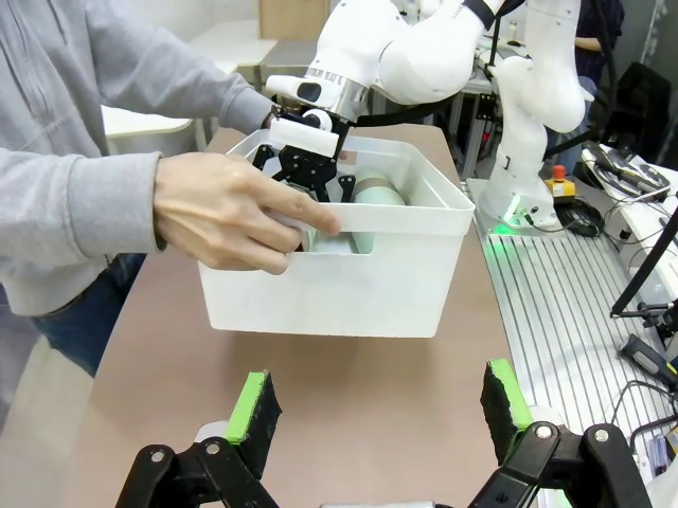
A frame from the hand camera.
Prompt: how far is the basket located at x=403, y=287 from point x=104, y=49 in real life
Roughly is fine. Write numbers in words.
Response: Five hundred fifty-two millimetres

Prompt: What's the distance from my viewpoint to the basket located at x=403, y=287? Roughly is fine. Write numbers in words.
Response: Three hundred seventy-nine millimetres

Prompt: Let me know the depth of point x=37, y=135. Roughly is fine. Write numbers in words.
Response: Three hundred seventy-two millimetres

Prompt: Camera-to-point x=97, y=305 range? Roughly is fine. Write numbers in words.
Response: Six hundred eighteen millimetres

